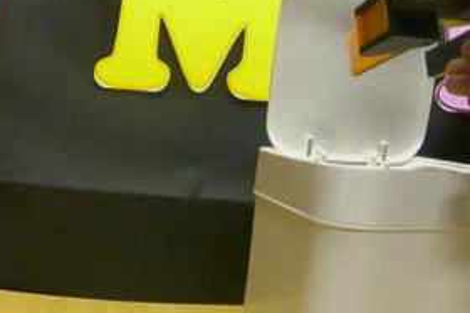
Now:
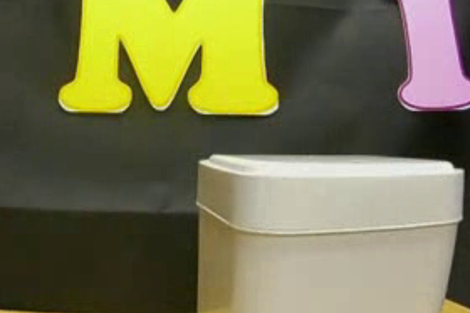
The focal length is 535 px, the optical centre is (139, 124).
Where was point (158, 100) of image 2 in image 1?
[197, 81]
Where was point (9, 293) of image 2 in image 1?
[30, 275]
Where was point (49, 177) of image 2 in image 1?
[78, 155]
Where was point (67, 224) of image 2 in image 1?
[94, 205]
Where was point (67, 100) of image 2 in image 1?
[103, 75]
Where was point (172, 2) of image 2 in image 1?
out of view
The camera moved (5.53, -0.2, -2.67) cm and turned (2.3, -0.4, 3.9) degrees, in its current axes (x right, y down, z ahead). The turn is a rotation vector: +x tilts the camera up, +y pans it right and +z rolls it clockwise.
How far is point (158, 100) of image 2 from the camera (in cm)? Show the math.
Match in image 1: (197, 81)
Lens distortion: too large to triangulate
Estimated depth ≈ 81.3 cm
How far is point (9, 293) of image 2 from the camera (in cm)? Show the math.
Match in image 1: (30, 275)
Lens distortion: too large to triangulate
Estimated depth ≈ 73.9 cm
